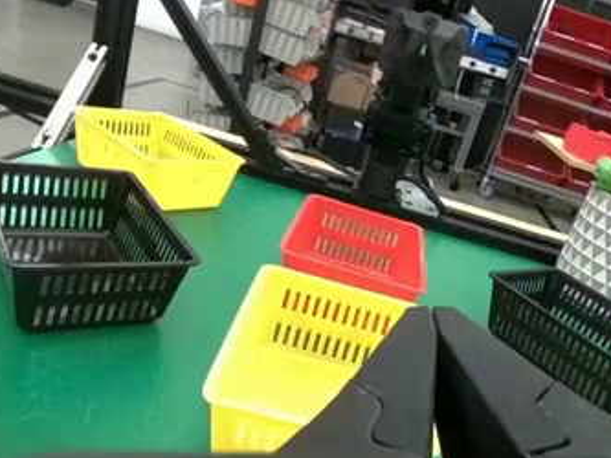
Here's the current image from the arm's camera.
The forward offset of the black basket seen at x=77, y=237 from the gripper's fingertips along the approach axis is 32.8 cm.
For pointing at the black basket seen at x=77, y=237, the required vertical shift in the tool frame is down.
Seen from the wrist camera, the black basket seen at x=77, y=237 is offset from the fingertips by 23.8 cm left.
